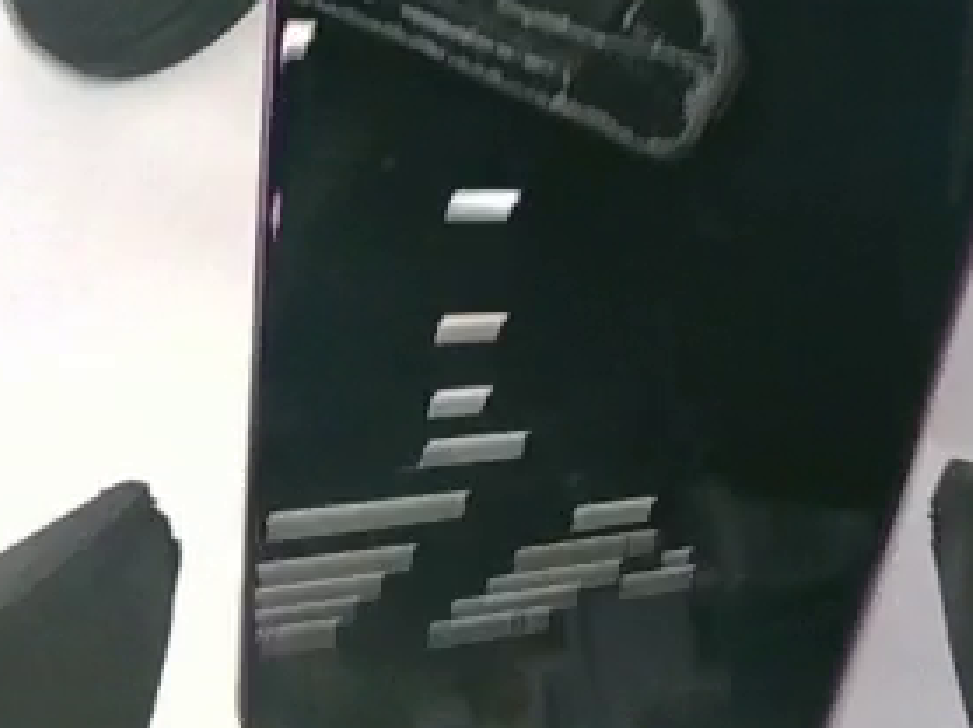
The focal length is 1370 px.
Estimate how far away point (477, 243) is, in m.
0.131
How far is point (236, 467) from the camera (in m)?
0.342
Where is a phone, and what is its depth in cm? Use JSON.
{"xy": [589, 397], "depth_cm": 13.7}
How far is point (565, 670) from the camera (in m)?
0.151
